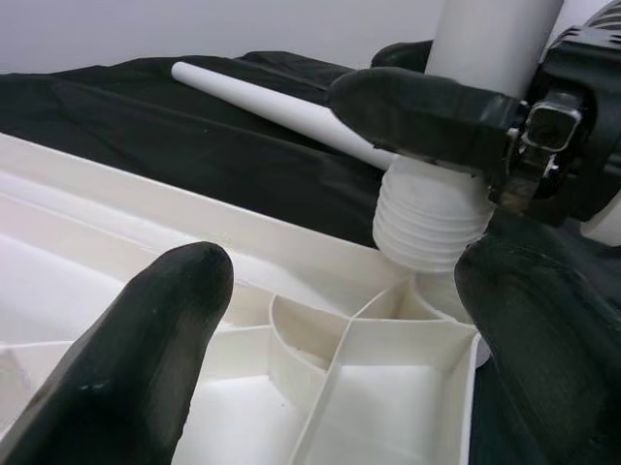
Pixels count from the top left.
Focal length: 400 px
Which is farther away in this picture, point x=397, y=146 or point x=110, y=278? Answer: point x=110, y=278
From where this photo was taken, how far away is point x=251, y=428 in inches? Answer: 6.2
Does point x=339, y=116 appear closer to the camera than point x=11, y=265 in this picture? Answer: yes
Which has the lower depth value, point x=50, y=180 or point x=604, y=120? Answer: point x=604, y=120
